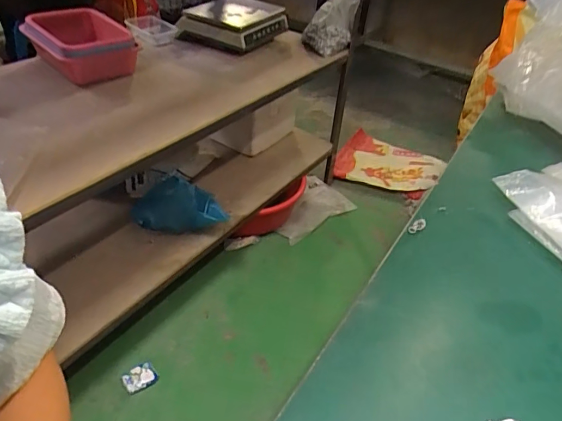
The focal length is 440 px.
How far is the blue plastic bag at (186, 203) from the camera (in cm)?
126.2
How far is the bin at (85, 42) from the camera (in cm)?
123.8
